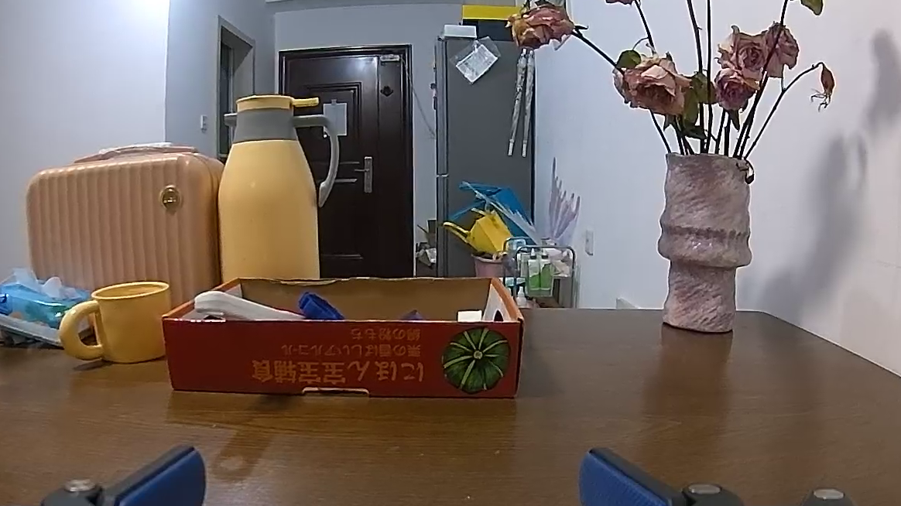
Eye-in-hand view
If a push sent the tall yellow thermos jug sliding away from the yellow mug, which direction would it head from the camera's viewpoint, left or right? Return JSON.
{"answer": "right"}

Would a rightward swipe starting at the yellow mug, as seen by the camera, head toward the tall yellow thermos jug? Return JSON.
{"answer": "yes"}

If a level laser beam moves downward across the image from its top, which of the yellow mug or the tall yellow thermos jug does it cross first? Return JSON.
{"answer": "the tall yellow thermos jug"}

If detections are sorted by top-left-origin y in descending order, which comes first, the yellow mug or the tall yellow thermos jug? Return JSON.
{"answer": "the yellow mug"}

